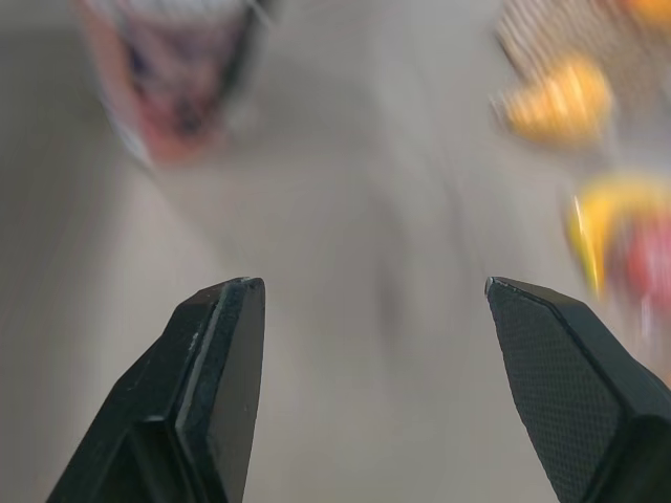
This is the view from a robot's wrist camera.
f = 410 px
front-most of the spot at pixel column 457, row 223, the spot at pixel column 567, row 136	The spot at pixel column 457, row 223
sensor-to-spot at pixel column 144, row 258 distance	0.203 m
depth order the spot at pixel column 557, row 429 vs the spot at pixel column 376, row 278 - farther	The spot at pixel column 376, row 278
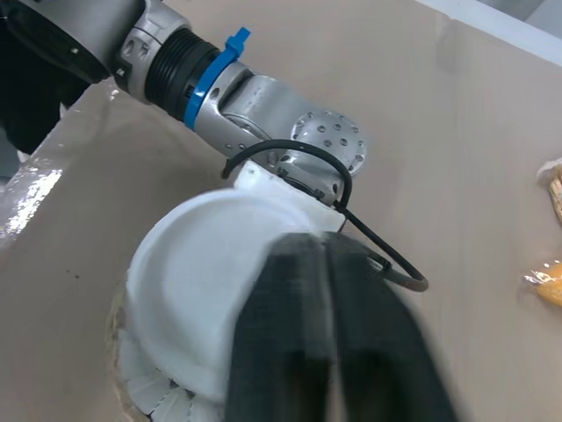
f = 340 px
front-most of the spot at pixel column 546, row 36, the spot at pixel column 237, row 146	The spot at pixel column 237, row 146
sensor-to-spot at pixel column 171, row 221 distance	0.097 m
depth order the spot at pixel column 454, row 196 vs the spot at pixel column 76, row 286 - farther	The spot at pixel column 454, row 196
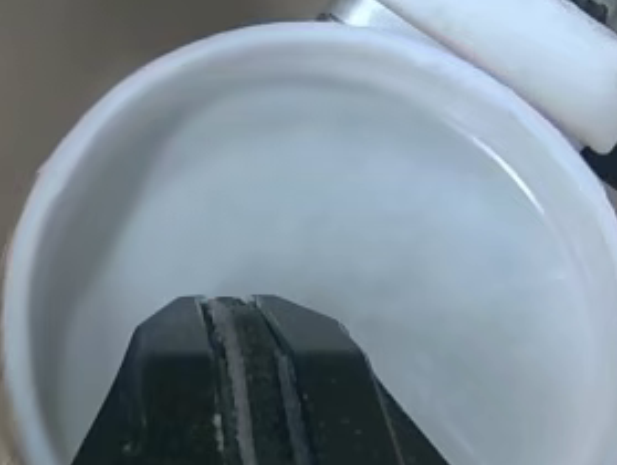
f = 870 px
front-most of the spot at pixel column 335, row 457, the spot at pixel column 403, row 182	The spot at pixel column 335, row 457
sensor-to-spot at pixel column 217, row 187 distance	0.106 m
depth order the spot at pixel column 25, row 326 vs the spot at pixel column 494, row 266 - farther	The spot at pixel column 494, row 266
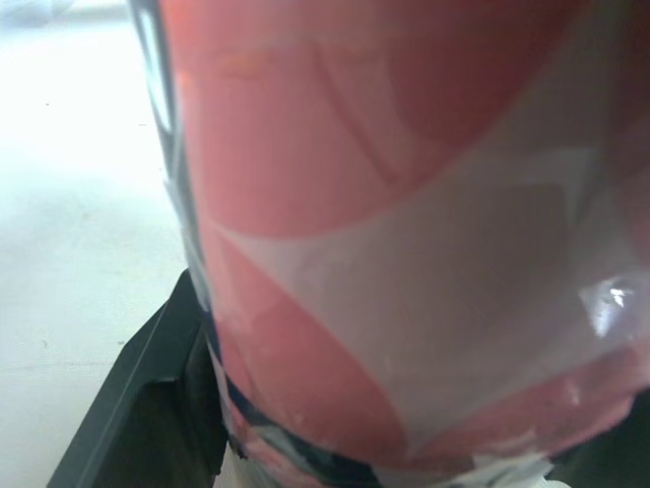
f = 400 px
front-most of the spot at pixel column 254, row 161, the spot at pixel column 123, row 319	The spot at pixel column 254, row 161
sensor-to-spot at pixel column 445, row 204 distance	0.053 m
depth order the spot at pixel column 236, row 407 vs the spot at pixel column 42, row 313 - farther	The spot at pixel column 42, row 313
